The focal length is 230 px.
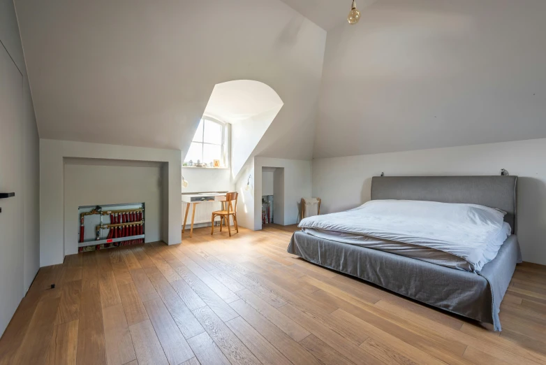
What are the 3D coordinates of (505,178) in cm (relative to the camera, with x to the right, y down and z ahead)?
(312, -5, 309)

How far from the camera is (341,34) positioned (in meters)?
2.91

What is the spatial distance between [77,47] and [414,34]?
344cm

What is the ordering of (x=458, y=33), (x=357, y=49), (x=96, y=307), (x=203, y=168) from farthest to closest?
(x=203, y=168), (x=357, y=49), (x=458, y=33), (x=96, y=307)

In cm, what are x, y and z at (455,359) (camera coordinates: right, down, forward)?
(111, 107, 139)

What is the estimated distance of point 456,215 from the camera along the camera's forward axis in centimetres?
297

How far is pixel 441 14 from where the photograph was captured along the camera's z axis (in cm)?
231

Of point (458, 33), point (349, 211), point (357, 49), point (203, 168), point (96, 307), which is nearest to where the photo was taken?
point (96, 307)

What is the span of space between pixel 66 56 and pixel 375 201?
14.5ft

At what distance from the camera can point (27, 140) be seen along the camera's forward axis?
2.30 m

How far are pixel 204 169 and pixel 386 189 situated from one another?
11.9 ft

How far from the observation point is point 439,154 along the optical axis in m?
3.78

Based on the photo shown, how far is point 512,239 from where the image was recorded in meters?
2.76

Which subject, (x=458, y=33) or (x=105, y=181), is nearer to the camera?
(x=458, y=33)

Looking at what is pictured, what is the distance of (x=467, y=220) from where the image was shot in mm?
2848

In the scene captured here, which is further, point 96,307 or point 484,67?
point 484,67

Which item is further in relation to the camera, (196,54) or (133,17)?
(196,54)

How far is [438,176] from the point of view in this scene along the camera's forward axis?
3.72m

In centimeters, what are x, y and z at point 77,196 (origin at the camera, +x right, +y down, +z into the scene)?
(-281, 20, 331)

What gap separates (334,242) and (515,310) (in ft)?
5.17

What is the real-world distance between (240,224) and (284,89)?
3.12 m

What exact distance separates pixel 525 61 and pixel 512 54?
16 cm

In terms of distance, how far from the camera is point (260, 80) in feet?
10.3
